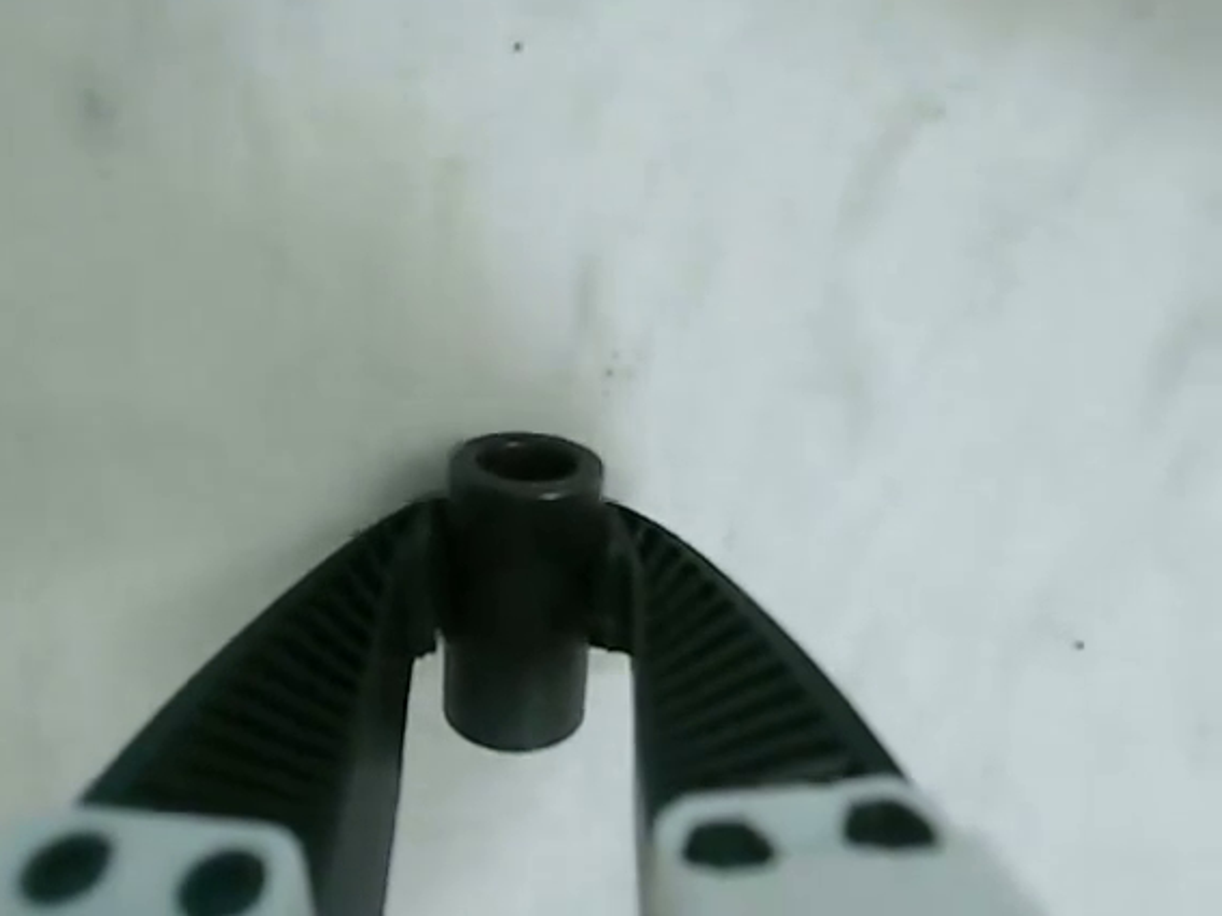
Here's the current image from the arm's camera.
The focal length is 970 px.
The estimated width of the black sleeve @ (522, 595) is two centimetres.
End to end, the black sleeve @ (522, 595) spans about four centimetres.
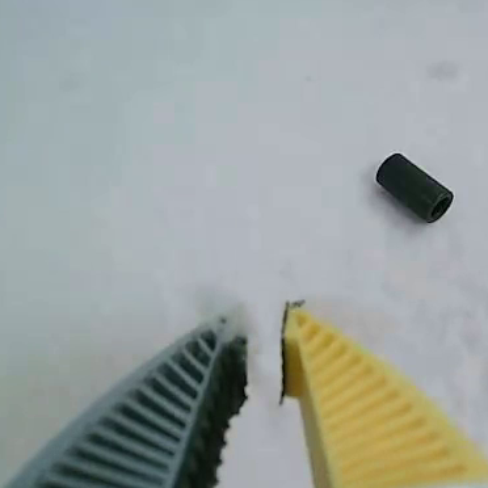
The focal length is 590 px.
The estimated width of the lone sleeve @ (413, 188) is two centimetres.
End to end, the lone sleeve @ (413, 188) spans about four centimetres.
